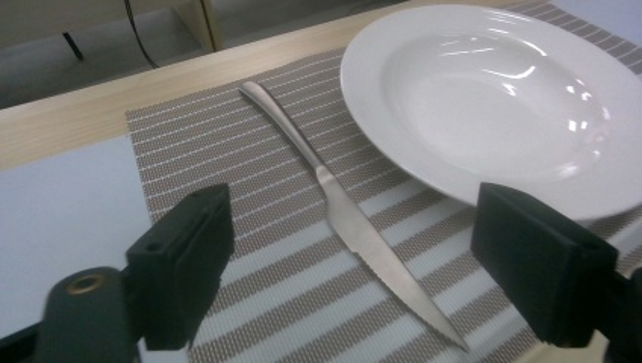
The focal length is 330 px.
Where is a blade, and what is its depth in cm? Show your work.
Position in the image: (356, 227)
Edge pixels: (374, 273), (396, 256)
Apparent size = √((396 - 374)² + (273 - 256)²) = 28 px
True size ≈ 1.6 cm
Distance from the camera = focal length × true size / apparent size = 330 × 1.6 / 28 = 18.9 cm
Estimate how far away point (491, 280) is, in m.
0.177
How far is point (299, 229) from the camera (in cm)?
19.2
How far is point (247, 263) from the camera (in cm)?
17.9
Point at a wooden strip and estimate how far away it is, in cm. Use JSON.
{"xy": [68, 129], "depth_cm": 24.2}
